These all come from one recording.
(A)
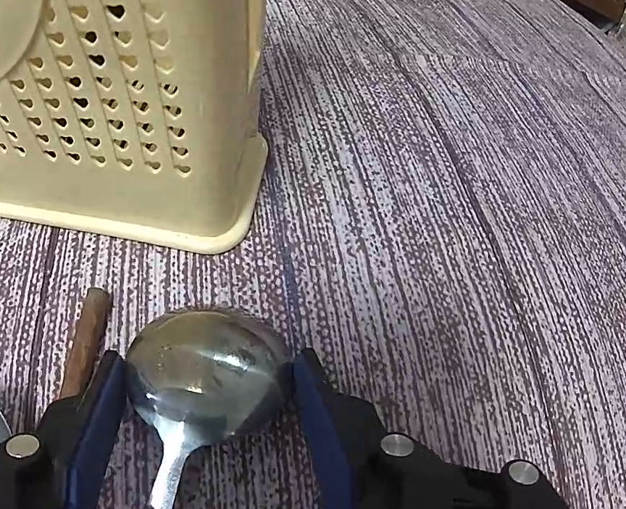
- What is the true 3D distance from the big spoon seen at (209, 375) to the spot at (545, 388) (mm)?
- Roughly 114 millimeters
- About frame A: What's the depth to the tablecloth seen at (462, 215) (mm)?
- Roughly 174 millimeters
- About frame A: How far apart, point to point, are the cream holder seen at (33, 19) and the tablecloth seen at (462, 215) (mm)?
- Roughly 160 millimeters
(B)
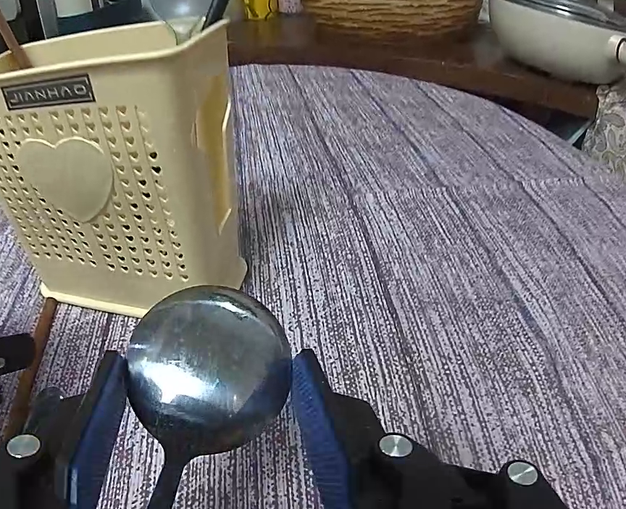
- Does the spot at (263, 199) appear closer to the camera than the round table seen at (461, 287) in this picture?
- No
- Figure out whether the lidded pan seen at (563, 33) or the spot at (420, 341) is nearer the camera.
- The spot at (420, 341)
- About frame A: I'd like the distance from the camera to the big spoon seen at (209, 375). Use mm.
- Roughly 113 millimeters
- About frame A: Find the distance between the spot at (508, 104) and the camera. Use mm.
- Roughly 224 millimeters
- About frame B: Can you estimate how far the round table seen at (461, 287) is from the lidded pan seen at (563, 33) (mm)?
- Roughly 533 millimeters
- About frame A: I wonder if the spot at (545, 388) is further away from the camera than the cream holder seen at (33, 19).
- Yes
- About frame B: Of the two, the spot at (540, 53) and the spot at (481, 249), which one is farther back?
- The spot at (540, 53)
